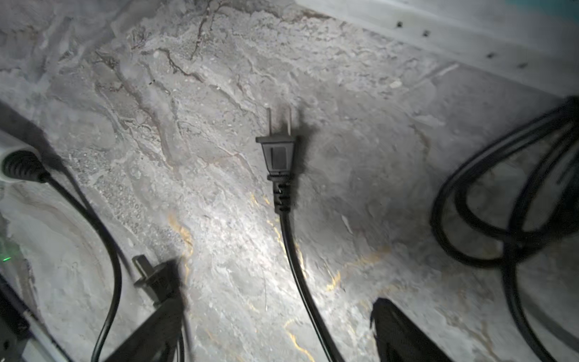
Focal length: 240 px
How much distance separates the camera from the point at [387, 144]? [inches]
5.5

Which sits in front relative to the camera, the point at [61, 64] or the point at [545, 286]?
point at [545, 286]

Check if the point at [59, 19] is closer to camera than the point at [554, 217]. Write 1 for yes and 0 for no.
0

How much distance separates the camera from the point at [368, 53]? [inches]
5.5

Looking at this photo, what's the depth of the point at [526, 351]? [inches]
5.1

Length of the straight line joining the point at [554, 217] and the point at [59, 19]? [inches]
14.3

